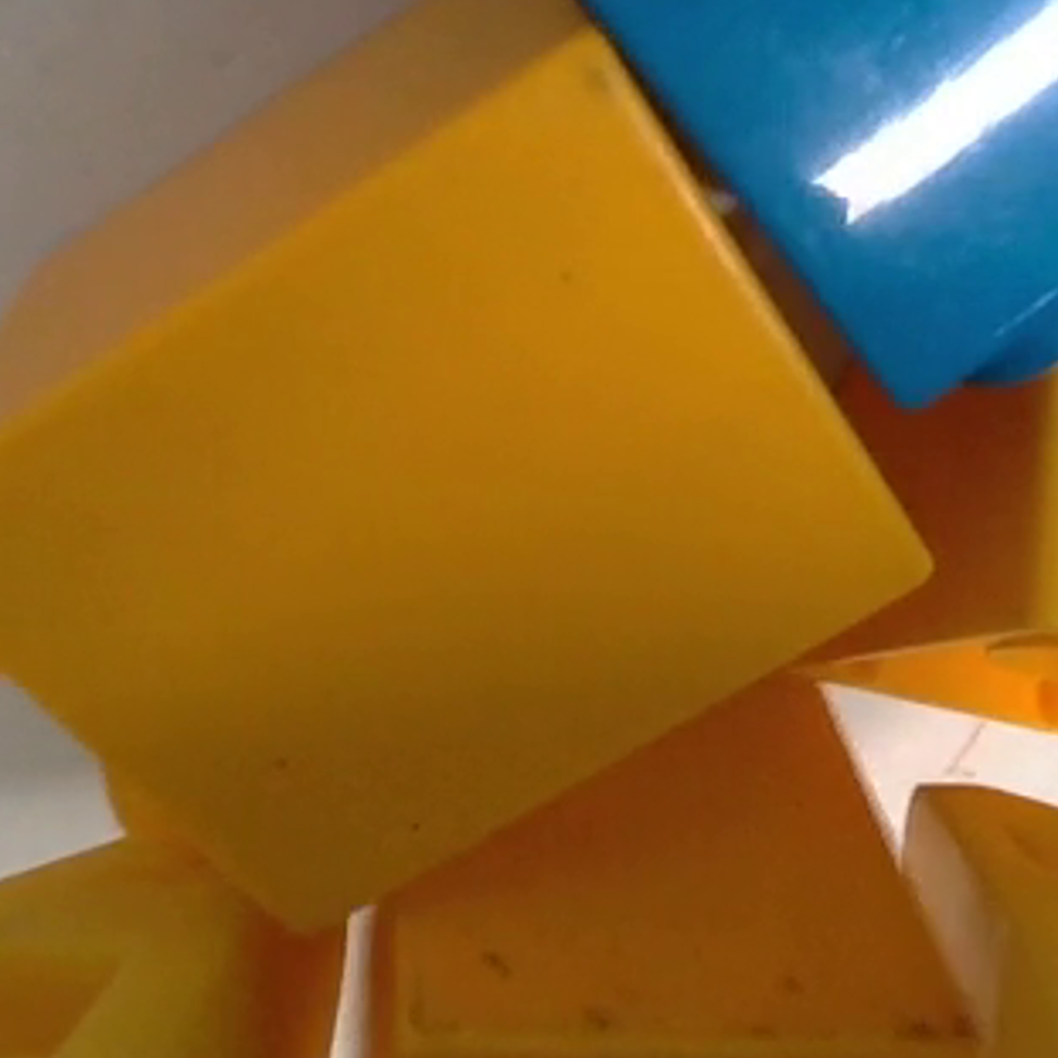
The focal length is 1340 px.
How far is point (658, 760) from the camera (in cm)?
8.0
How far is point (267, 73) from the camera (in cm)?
8.1
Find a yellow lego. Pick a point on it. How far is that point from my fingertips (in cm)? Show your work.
Where the fingertips would meet: pixel (619, 856), depth ≈ 9.4 cm
Yellow lego: pixel (668, 893), depth ≈ 7.3 cm
Ahead = object depth − fingertip depth = 7.3 − 9.4 = -2.1 cm
Right of the fingertips ≈ 0.2 cm
Down from the fingertips ≈ -0.6 cm
Distance = √(ahead² + right² + down²) = √((-2.1)² + 0.2² + (-0.6)²) = 2.2 cm
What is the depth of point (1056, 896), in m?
0.073
